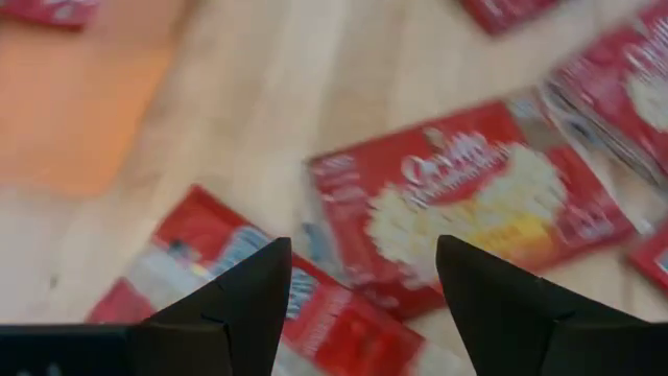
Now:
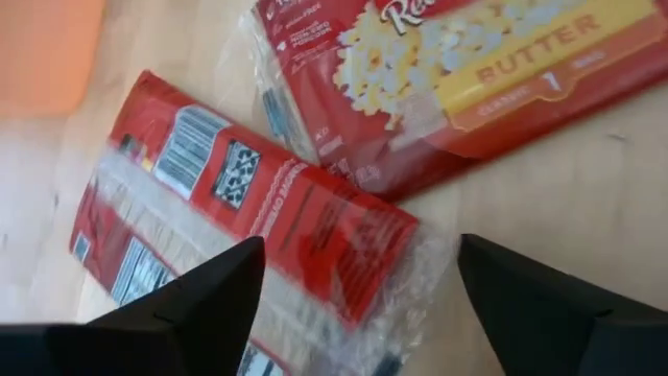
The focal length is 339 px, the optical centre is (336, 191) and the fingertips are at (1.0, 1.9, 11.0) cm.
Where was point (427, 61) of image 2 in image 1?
[430, 233]
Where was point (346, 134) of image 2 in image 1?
[374, 271]
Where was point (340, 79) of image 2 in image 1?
[371, 232]
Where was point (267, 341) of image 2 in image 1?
out of view
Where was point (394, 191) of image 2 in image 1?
[405, 314]
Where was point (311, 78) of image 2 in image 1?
[349, 226]
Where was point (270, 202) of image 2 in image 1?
[322, 317]
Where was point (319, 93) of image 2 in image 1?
[355, 238]
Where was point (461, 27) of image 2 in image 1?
[450, 216]
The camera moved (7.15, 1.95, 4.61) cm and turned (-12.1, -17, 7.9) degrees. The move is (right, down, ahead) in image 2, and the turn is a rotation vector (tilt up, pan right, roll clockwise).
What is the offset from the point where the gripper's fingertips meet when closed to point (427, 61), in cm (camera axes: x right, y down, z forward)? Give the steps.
In image 1: (430, 233)
Lens distortion: small
Without the rotation = (430, 233) rotated by (12.1, 17, -7.9) degrees = (553, 139)
Parallax in x = 553 − 427 = 126 px
Pixels from centre = 553 − 336 = 217 px
Depth = (focal length × move right − pixels from centre × move ahead) ÷ parallax = (339 × 7.15 − 217 × 4.61) ÷ 126 = (2423.85 − 1000.37) ÷ 126 = 1423.48 ÷ 126 = 11.3 cm
Right of the camera = (x − centre x) × depth ÷ focal length = (427 − 336) × 11.3 ÷ 339 = 3.0 cm
Down from the camera = (y − centre y) × depth ÷ focal length = (61 − 191) × 11.3 ÷ 339 = -4.3 cm
Offset = (right, down, depth) − fingertips = (3.0, -4.3, 11.3) − (1.0, 1.9, 11.0) = (2.0, -6.2, 0.3) cm
Would the fingertips close on that exact spot? no
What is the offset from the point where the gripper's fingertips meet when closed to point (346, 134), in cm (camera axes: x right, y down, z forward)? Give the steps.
In image 1: (374, 271)
Lens distortion: small
Without the rotation = (374, 271) rotated by (12.1, 17, -7.9) degrees = (487, 188)
Parallax in x = 487 − 346 = 141 px
Pixels from centre = 487 − 336 = 151 px
Depth = (focal length × move right − pixels from centre × move ahead) ÷ parallax = (339 × 7.15 − 151 × 4.61) ÷ 141 = (2423.85 − 696.11) ÷ 141 = 1727.74 ÷ 141 = 12.3 cm
Right of the camera = (x − centre x) × depth ÷ focal length = (346 − 336) × 12.3 ÷ 339 = 0.4 cm
Down from the camera = (y − centre y) × depth ÷ focal length = (134 − 191) × 12.3 ÷ 339 = -2.1 cm
Offset = (right, down, depth) − fingertips = (0.4, -2.1, 12.3) − (1.0, 1.9, 11.0) = (-0.6, -4.0, 1.3) cm
Would the fingertips close on that exact spot? no
